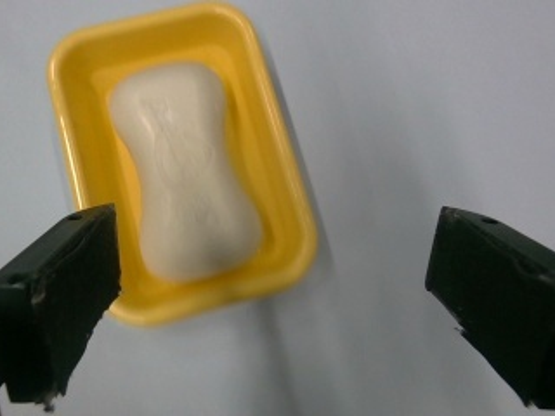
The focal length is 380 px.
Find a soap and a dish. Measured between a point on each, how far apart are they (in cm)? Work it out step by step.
Soap: at (184, 174), depth ≈ 14.9 cm
Dish: at (285, 198), depth ≈ 16.1 cm
Offset across the image ≈ 4.2 cm
Depth offset = 16.1 - 14.9 = 1.2 cm
Total distance = √(offset across the image² + depth offset²) = √(4.2² + 1.2²) = 4.4 cm
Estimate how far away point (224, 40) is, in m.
0.174
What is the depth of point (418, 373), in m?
0.185
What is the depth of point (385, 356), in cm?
18.5
